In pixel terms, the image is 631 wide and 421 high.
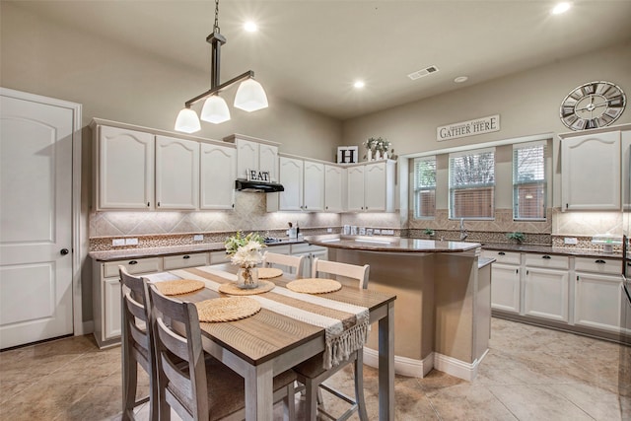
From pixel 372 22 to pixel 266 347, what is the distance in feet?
10.6

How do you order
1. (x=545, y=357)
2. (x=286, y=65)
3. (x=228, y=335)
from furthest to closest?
1. (x=286, y=65)
2. (x=545, y=357)
3. (x=228, y=335)

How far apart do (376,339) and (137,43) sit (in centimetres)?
421

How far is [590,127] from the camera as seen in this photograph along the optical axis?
11.4 feet

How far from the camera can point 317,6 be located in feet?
9.15

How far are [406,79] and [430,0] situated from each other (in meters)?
1.62

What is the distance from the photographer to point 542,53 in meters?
3.55

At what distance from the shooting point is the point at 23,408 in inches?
78.7

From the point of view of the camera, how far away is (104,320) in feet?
9.21

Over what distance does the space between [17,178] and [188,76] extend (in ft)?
7.44

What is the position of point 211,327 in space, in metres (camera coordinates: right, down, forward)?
(-0.45, 0.51, 1.25)

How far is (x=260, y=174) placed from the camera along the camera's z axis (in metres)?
4.40

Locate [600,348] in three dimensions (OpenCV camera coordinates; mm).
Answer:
(2856, 1381, 2902)

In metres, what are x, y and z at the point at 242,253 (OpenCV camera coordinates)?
(-0.44, 0.26, 1.75)

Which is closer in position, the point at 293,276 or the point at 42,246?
the point at 293,276

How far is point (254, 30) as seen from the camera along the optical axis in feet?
10.4

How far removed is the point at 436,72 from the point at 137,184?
411 cm

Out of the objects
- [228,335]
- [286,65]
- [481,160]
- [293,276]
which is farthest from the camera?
[481,160]

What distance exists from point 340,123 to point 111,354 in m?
5.41

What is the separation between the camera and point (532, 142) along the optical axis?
13.6ft

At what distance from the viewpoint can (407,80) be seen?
4.32 m

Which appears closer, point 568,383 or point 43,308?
point 568,383
